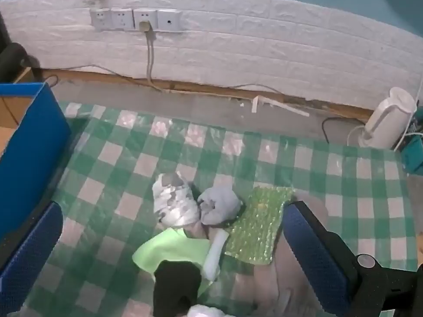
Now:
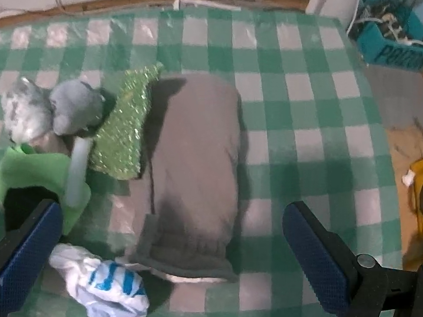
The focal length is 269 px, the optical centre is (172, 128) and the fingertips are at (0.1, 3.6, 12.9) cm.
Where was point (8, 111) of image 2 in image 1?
[165, 198]
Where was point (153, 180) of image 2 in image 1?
[276, 267]
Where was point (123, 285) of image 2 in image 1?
out of view
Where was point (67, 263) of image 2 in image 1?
out of view
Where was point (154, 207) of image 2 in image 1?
[279, 288]
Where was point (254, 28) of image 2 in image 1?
[341, 160]
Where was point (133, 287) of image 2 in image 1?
out of view
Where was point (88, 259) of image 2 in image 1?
[227, 316]
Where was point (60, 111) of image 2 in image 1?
[217, 210]
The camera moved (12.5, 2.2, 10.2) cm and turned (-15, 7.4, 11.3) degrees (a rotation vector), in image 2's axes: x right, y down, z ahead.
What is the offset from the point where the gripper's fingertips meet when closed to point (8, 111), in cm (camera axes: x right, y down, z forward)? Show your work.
Match in image 1: (165, 198)
Lens distortion: too large to triangulate
Depth by eye ≈ 23.9 cm
Right of the camera ≈ -16.9 cm
Down from the camera ≈ -1.8 cm
From the fingertips = (right, down, depth) - fingertips = (-16.9, -1.8, 23.9) - (0.1, 3.6, 12.9) = (-17.0, -5.4, 11.0) cm
Is that point where the fingertips would close? no
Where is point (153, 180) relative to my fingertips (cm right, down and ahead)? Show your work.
Match in image 1: (276, 267)
Lens distortion: too large to triangulate
Depth by eye ≈ 21.4 cm
Right of the camera = (x - centre x) · depth / focal length = (153 - 172) · 21.4 / 269 = -1.5 cm
Down from the camera = (y - centre y) · depth / focal length = (180 - 128) · 21.4 / 269 = 4.1 cm
From the fingertips = (right, down, depth) - fingertips = (-1.5, 4.1, 21.4) - (0.1, 3.6, 12.9) = (-1.6, 0.5, 8.5) cm
Is that point where the fingertips would close? no
